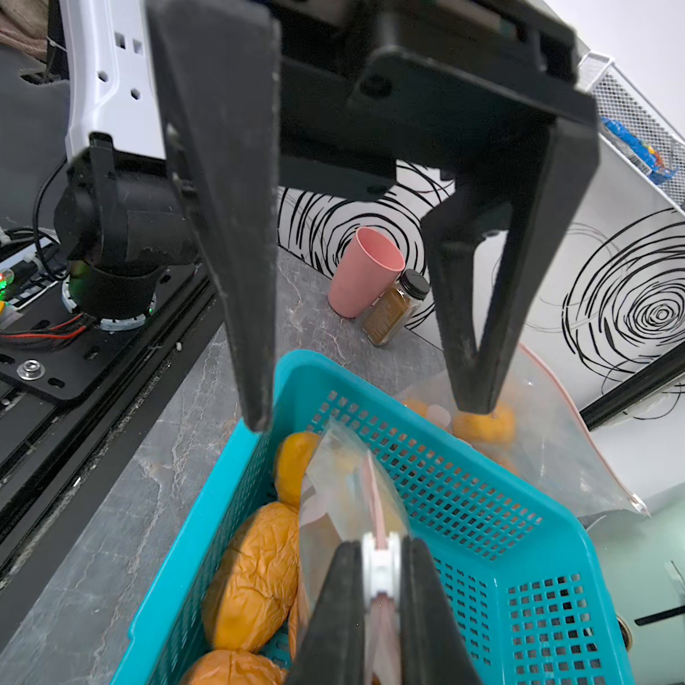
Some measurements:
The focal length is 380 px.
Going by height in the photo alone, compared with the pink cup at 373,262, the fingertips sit lower.
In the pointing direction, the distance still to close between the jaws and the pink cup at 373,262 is 410 mm.
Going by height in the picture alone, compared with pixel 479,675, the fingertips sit higher.
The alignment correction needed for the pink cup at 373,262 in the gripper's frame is 12 mm left and 45 mm down.
